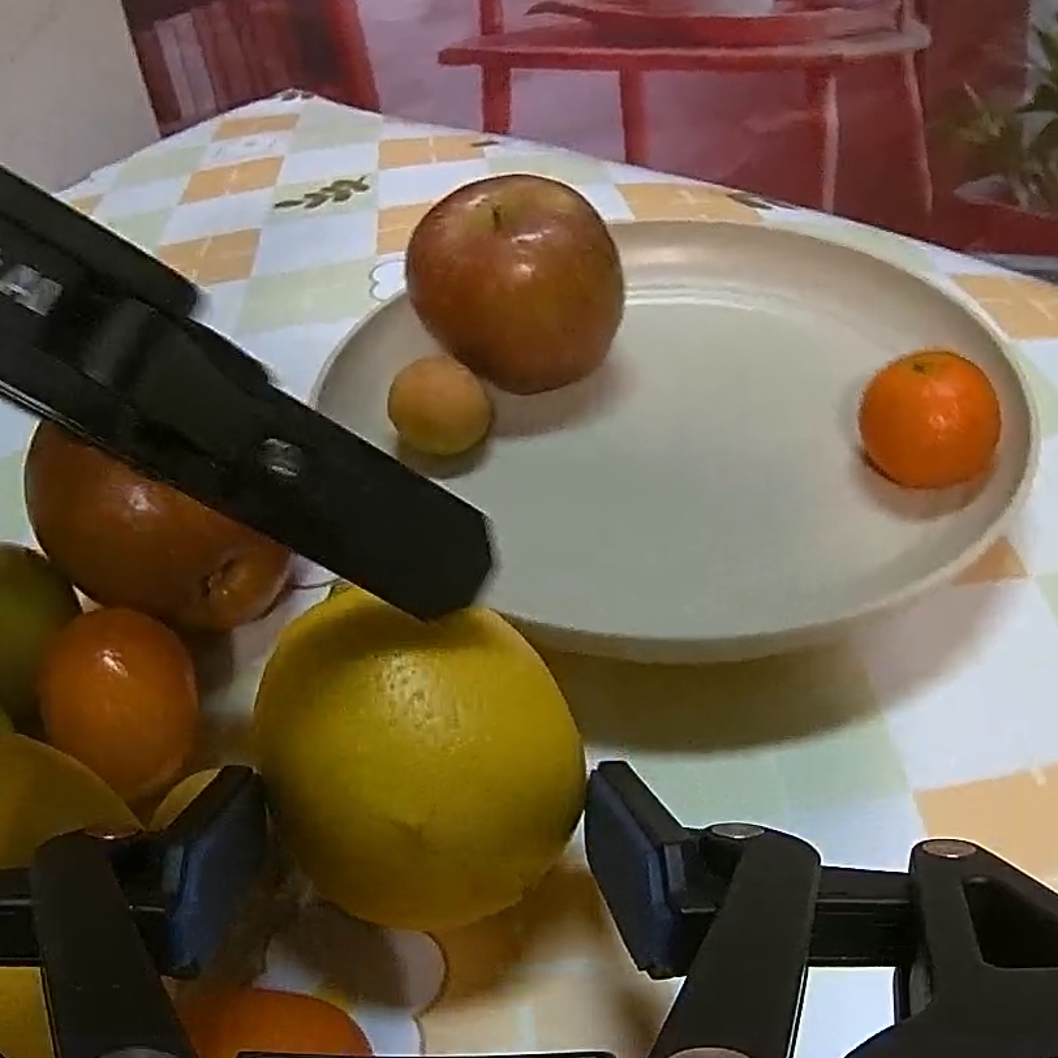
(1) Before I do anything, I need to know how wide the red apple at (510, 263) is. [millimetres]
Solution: Something like 60 millimetres.
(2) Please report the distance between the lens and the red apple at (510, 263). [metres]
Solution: It's 0.254 metres away.
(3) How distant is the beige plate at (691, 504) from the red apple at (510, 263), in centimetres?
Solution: I get 8.1 centimetres.
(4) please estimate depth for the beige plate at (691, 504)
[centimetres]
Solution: 24.3 centimetres, roughly.
